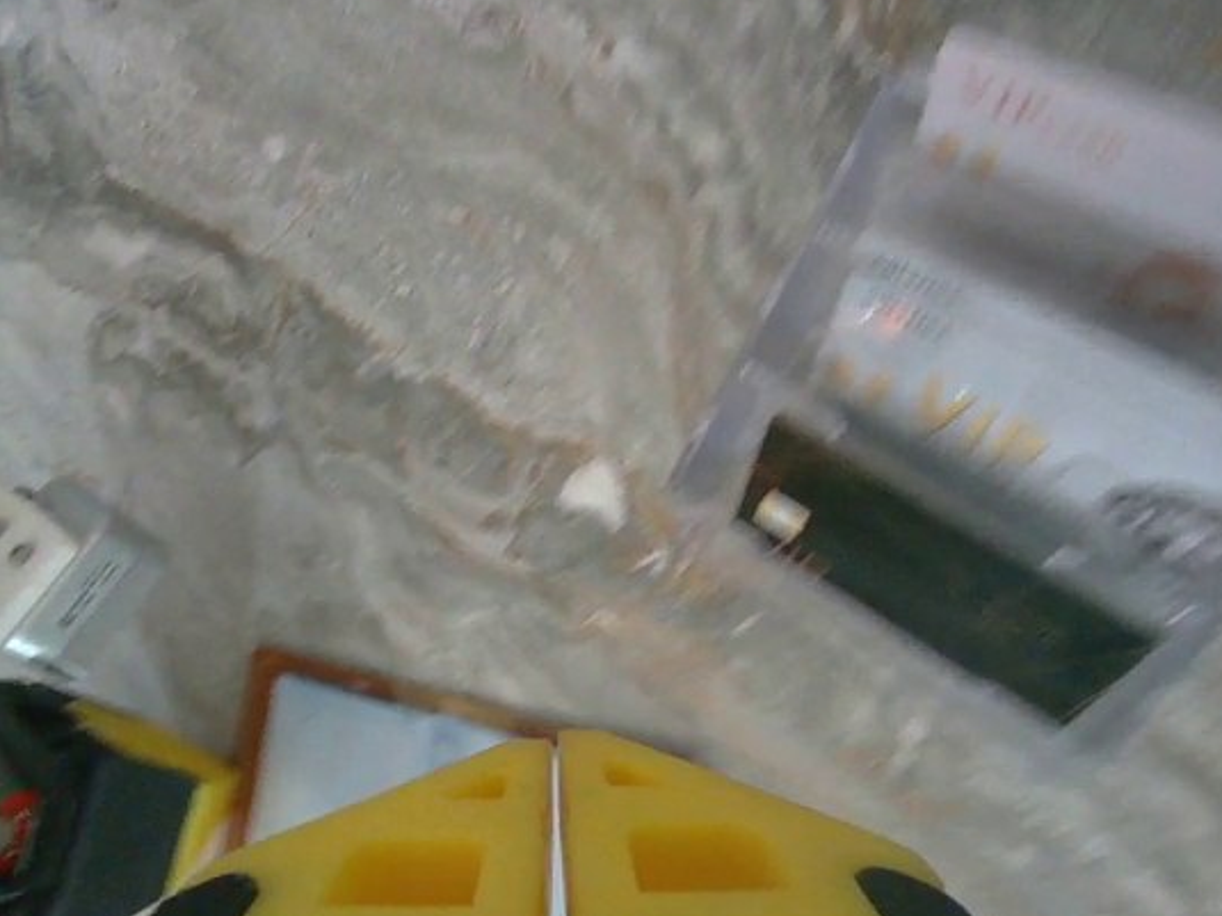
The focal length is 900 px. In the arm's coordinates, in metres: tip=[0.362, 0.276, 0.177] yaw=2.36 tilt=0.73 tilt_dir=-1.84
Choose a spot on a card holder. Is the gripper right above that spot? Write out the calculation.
Card holder: pixel (898, 553)
Going straight down, the gripper lands at: (791, 665)
Gap right in the image ≈ 0.030 m
Gap up in the image ≈ 0.027 m
Image right, in the arm's axes = (cos(yaw), sin(yaw)) = (cos(2.36), sin(2.36)) = (-0.710, 0.704)
Image up, in the arm's axes = (-sin(yaw), cos(yaw)) = (-0.704, -0.710)
Move = gap right × image right + gap up × image up = 0.030 × (-0.710, 0.704) + 0.027 × (-0.704, -0.710) = (-0.040, 0.002) m
Goal = tip + move = (0.362, 0.276) + (-0.040, 0.002) = (0.322, 0.278) m
Length of the move = √((-0.040)² + 0.002²) = 0.040 m
Lined up (within 0.02 m)? 0.040 ≥ 0.02, so no
